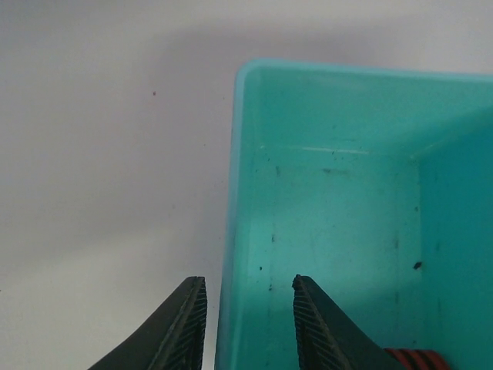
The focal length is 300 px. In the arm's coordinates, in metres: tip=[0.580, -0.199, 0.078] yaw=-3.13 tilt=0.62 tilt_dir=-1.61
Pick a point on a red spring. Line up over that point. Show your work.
Red spring: pixel (407, 358)
Where the gripper would land: (244, 276)
Offset right in the picture ≈ 0.074 m
Offset up in the picture ≈ -0.037 m
Picture right, in the arm's axes = (cos(yaw), sin(yaw)) = (cos(-3.13), sin(-3.13)) = (-1.000, -0.012)
Picture up, in the arm's axes = (-sin(yaw), cos(yaw)) = (0.012, -1.000)
Move = offset right × picture right + offset up × picture up = 0.074 × (-1.000, -0.012) + (-0.037) × (0.012, -1.000) = (-0.074, 0.036) m
Target = tip + move = (0.580, -0.199) + (-0.074, 0.036) = (0.506, -0.163) m
Distance to move = √((-0.074)² + 0.036²) = 0.082 m
Lined up before moving (within 0.02 m)? 0.082 ≥ 0.02, so no
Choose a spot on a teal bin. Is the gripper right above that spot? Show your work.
Teal bin: pixel (332, 200)
Where the gripper would land: (244, 276)
Offset right in the picture ≈ 0.048 m
Offset up in the picture ≈ 0.037 m
Picture right, in the arm's axes = (cos(yaw), sin(yaw)) = (cos(-3.13), sin(-3.13)) = (-1.000, -0.012)
Picture up, in the arm's axes = (-sin(yaw), cos(yaw)) = (0.012, -1.000)
Move = offset right × picture right + offset up × picture up = 0.048 × (-1.000, -0.012) + 0.037 × (0.012, -1.000) = (-0.048, -0.038) m
Target = tip + move = (0.580, -0.199) + (-0.048, -0.038) = (0.532, -0.237) m
Distance to move = √((-0.048)² + (-0.038)²) = 0.061 m
Lined up (within 0.02 m)? 0.061 ≥ 0.02, so no
